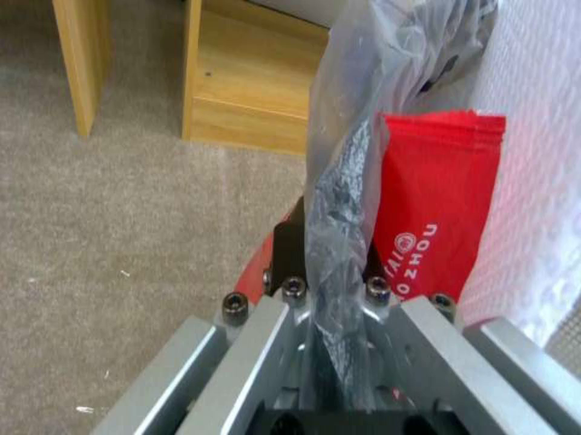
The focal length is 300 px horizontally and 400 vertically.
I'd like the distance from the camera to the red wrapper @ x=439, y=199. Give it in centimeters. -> ~12.4 centimeters.
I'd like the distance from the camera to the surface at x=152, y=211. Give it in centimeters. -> ~55.3 centimeters.
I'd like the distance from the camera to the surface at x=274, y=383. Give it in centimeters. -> ~7.8 centimeters.
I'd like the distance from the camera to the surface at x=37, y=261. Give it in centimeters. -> ~44.8 centimeters.
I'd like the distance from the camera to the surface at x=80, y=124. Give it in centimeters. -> ~56.3 centimeters.
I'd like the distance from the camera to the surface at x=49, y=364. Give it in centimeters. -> ~39.6 centimeters.
